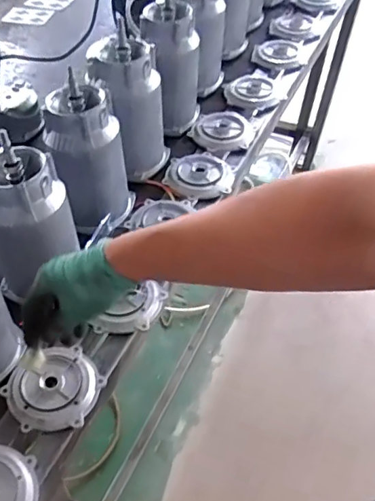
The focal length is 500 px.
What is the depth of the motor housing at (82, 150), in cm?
82.1
